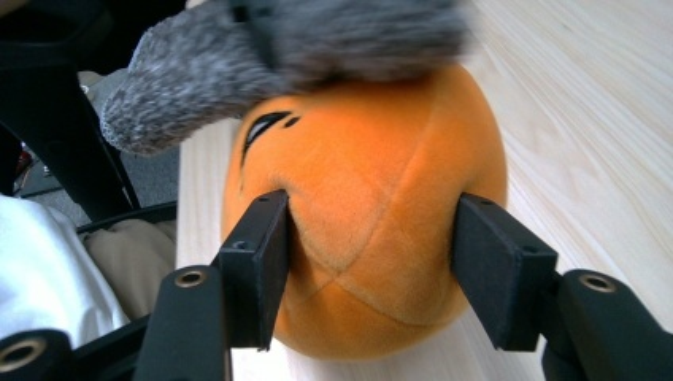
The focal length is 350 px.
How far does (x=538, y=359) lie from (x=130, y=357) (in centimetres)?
16.4

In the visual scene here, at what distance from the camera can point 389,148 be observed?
0.096 meters

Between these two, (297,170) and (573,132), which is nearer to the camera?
(297,170)

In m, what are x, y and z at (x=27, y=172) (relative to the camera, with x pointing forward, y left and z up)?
(1.171, 1.055, 0.062)

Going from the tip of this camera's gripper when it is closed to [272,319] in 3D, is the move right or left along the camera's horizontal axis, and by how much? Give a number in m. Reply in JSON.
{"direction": "left", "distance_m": 0.023}

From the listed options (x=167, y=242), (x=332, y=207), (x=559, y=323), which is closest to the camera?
(x=559, y=323)

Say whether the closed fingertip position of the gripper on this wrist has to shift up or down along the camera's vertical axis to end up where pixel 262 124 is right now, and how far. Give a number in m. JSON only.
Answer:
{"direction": "up", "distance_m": 0.028}

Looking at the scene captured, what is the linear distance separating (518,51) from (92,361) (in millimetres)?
339

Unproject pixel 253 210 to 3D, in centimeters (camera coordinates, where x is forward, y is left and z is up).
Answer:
(8.3, 2.0, -0.5)

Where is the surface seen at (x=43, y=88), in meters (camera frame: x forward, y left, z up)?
(0.307, 0.262, 0.092)

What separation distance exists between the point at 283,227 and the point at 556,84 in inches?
10.64

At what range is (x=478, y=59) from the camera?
290mm

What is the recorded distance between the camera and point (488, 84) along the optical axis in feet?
0.884

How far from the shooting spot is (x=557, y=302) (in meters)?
0.066

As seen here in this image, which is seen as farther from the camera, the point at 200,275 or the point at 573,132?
the point at 573,132

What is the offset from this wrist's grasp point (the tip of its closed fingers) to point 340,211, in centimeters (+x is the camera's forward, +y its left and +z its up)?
(-2.8, 0.8, 0.1)

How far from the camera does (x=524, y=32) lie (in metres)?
0.308

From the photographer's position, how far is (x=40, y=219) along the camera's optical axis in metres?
0.271

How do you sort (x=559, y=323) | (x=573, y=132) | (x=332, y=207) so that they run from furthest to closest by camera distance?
(x=573, y=132), (x=332, y=207), (x=559, y=323)

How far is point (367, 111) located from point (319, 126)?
0.017 m

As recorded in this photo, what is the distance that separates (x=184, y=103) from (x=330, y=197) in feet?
0.230

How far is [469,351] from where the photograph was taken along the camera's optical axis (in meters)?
0.158

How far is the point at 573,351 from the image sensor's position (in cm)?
6.1

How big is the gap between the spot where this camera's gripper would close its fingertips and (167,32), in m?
0.094

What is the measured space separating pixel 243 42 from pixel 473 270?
0.095 meters

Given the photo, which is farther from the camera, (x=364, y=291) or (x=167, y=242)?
(x=167, y=242)

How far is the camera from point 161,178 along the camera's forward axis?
1.127 meters
